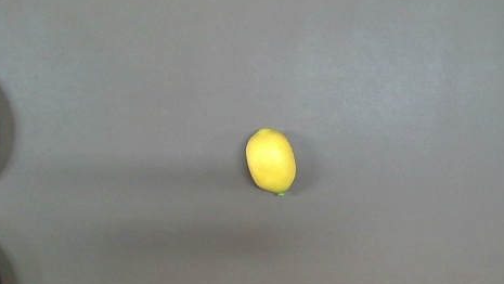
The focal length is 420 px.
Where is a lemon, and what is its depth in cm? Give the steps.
Pixel: (271, 160)
Edge pixels: (270, 128), (270, 191)
Size in the image = 191 - 128 = 63 px
Actual size ≈ 8.2 cm
Distance = focal length * actual size / size in the image = 420 * 8.2 / 63 = 54.7 cm
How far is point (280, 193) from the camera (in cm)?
57.6
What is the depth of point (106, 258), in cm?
60.8
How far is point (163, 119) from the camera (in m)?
0.576
